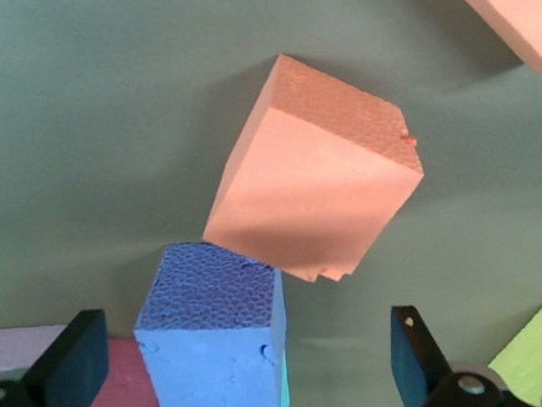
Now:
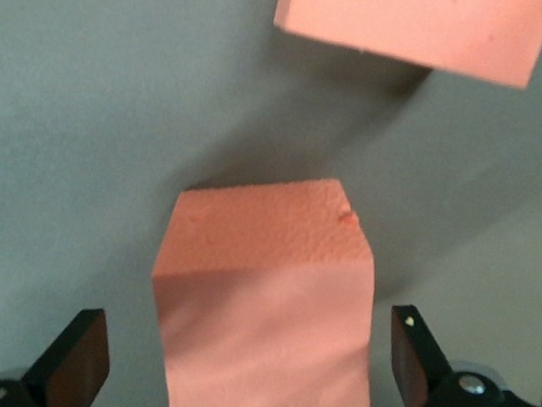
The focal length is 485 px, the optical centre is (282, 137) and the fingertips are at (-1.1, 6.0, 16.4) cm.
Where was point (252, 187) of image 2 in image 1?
[336, 80]
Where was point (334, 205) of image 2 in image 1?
[397, 125]
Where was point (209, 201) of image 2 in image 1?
[303, 74]
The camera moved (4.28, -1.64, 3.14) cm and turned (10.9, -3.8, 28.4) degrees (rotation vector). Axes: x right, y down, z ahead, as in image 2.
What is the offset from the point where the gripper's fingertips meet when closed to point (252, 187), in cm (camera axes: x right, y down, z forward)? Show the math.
Match in image 1: (336, 80)
Lens distortion: small
Without the rotation = (336, 80) rotated by (-10.9, 3.8, -28.4) degrees = (356, 142)
Shift in x = 356 − 252 = 104 px
Pixels from centre = 356 − 282 = 74 px
Depth = (focal length × move right − pixels from centre × move ahead) ÷ shift = (485 × 4.28 − 74 × 3.14) ÷ 104 = (2075.8 − 232.36) ÷ 104 = 1843.44 ÷ 104 = 17.7 cm
Right of the camera = (x − centre x) × depth ÷ focal length = (252 − 282) × 17.7 ÷ 485 = -1.1 cm
Down from the camera = (y − centre y) × depth ÷ focal length = (187 − 137) × 17.7 ÷ 485 = 1.8 cm
Offset = (right, down, depth) − fingertips = (-1.1, 1.8, 17.7) − (-1.1, 6.0, 16.4) = (0.0, -4.2, 1.3) cm
Would closing now pinch that exact spot? no
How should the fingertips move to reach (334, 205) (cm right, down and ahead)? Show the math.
Match in image 1: (397, 125)
Lens distortion: small
Without the rotation = (397, 125) rotated by (-10.9, 3.8, -28.4) degrees = (433, 152)
Shift in x = 433 − 334 = 99 px
Pixels from centre = 433 − 282 = 151 px
Depth = (focal length × move right − pixels from centre × move ahead) ÷ shift = (485 × 4.28 − 151 × 3.14) ÷ 99 = (2075.8 − 474.14) ÷ 99 = 1601.66 ÷ 99 = 16.2 cm
Right of the camera = (x − centre x) × depth ÷ focal length = (334 − 282) × 16.2 ÷ 485 = 1.7 cm
Down from the camera = (y − centre y) × depth ÷ focal length = (205 − 137) × 16.2 ÷ 485 = 2.3 cm
Offset = (right, down, depth) − fingertips = (1.7, 2.3, 16.2) − (-1.1, 6.0, 16.4) = (2.8, -3.7, -0.2) cm
Would closing now pinch that exact spot? no
